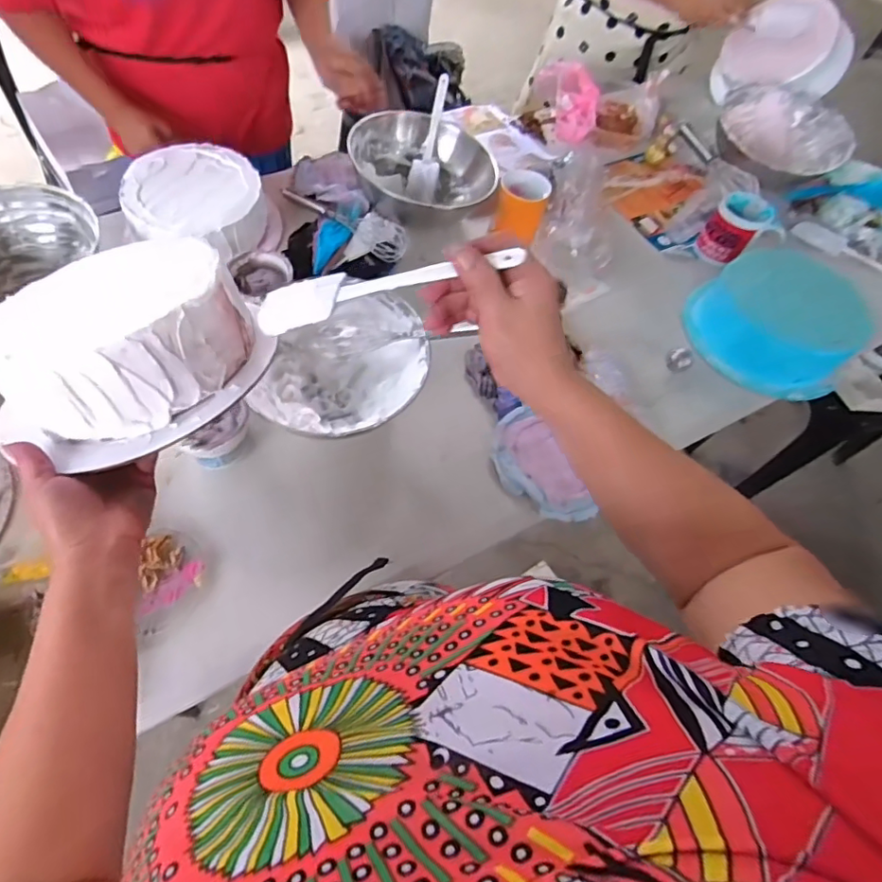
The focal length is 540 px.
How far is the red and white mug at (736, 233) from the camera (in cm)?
91.6
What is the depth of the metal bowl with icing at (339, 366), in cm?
70.8
